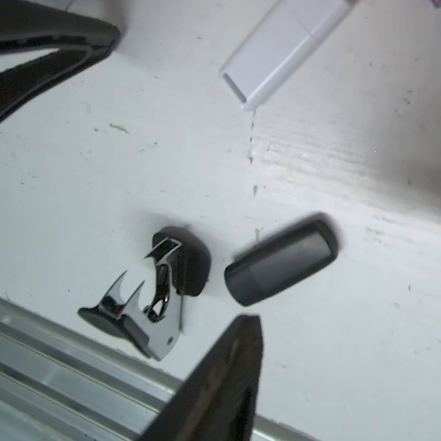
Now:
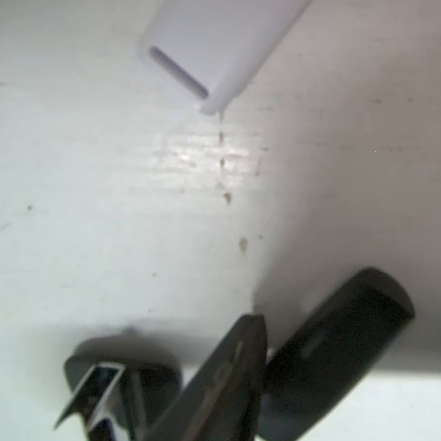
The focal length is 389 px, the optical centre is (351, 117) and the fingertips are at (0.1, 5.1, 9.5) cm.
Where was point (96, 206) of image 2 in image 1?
[186, 149]
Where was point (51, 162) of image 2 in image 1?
[169, 121]
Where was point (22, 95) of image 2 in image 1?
[164, 85]
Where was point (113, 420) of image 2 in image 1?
[170, 267]
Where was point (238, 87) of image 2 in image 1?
[263, 99]
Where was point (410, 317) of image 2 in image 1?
[340, 249]
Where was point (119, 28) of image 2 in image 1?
[214, 60]
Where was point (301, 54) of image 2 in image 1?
[297, 89]
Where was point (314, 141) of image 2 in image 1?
[299, 137]
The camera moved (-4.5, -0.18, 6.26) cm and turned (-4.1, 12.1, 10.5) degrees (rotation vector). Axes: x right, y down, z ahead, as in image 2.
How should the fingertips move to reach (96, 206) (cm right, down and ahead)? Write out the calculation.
Same point in image 1: (186, 149)
Lens distortion: small
Corrected for the turn = (186, 149) rotated by (4.1, -12.1, -10.5) degrees = (87, 164)
Shift in y = 164 - 206 = -42 px
Pixels from centre = 164 - 117 = 47 px
Depth = (focal length × move down - pixels from centre × move ahead) / shift = (389 × (-0.18) - 47 × 6.26) / (-42) = (-70.02 - 294.22) / (-42) = -364.24 / (-42) = 8.7 cm
Right of the camera = (x - centre x) × depth / focal length = (96 - 351) × 8.7 / 389 = -5.7 cm
Down from the camera = (y - centre y) × depth / focal length = (206 - 117) × 8.7 / 389 = 2.0 cm
From the fingertips = (right, down, depth) - fingertips = (-5.7, 2.0, 8.7) - (0.1, 5.1, 9.5) = (-5.8, -3.1, -0.8) cm
Between the fingers? no
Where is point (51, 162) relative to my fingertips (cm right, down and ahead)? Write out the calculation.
Same point in image 1: (169, 121)
Lens distortion: small
Corrected for the turn = (169, 121) rotated by (4.1, -12.1, -10.5) degrees = (59, 138)
Shift in y = 138 - 162 = -24 px
Pixels from centre = 138 - 117 = 21 px
Depth = (focal length × move down - pixels from centre × move ahead) / shift = (389 × (-0.18) - 21 × 6.26) / (-24) = (-70.02 - 131.46) / (-24) = -201.48 / (-24) = 8.4 cm
Right of the camera = (x - centre x) × depth / focal length = (51 - 351) × 8.4 / 389 = -6.5 cm
Down from the camera = (y - centre y) × depth / focal length = (162 - 117) × 8.4 / 389 = 1.0 cm
From the fingertips = (right, down, depth) - fingertips = (-6.5, 1.0, 8.4) - (0.1, 5.1, 9.5) = (-6.6, -4.1, -1.1) cm
Between the fingers? no
